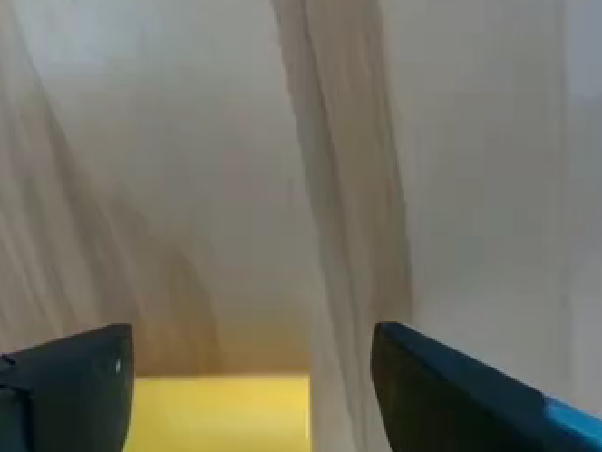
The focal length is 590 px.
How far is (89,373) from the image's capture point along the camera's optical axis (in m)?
0.08

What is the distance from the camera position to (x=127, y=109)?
0.10 meters

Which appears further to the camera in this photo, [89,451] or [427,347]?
[427,347]

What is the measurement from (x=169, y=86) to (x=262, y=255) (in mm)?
35

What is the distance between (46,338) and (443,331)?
8.0cm

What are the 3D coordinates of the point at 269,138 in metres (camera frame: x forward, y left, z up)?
(0.103, 0.006, 0.015)

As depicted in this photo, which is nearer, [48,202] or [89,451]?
[89,451]

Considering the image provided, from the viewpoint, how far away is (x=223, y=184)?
10.5cm

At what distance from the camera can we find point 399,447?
98 mm

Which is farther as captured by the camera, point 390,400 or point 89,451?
point 390,400

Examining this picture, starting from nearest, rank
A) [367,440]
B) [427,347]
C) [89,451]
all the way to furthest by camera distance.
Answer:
[89,451] < [427,347] < [367,440]

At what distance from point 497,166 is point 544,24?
0.02 metres

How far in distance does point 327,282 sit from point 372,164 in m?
0.02

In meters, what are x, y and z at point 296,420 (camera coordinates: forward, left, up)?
(0.102, 0.001, -0.034)

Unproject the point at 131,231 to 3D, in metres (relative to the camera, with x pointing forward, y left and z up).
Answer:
(0.108, 0.032, -0.001)

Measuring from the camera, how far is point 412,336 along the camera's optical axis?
103mm

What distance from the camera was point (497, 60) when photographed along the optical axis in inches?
3.92

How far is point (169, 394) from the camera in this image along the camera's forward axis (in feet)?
0.34

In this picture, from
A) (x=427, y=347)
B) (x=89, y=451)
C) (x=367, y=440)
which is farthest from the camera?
(x=367, y=440)

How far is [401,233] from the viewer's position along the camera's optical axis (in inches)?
4.31

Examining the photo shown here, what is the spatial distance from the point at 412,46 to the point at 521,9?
0.02 meters

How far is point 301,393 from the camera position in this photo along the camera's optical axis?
103mm

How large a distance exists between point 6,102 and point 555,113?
93 millimetres
